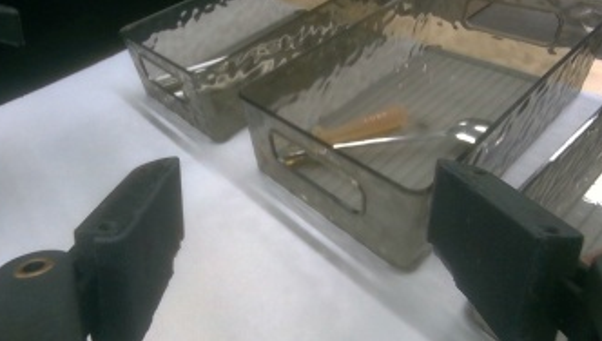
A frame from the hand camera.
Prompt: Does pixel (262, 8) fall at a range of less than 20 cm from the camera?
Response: No.

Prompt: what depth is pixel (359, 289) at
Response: From where the picture was taken, pixel (359, 289) is about 24.8 cm away.

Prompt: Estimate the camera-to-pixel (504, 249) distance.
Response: In this image, the depth of pixel (504, 249) is roughly 7.8 cm.

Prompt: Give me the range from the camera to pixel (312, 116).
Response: The camera sees pixel (312, 116) at a depth of 35.6 cm.

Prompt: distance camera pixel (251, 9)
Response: The camera is separated from pixel (251, 9) by 49.4 cm.

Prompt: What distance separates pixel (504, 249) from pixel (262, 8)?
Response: The vector from pixel (504, 249) to pixel (262, 8) has a length of 49.3 cm.

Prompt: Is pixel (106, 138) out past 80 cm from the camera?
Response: No.

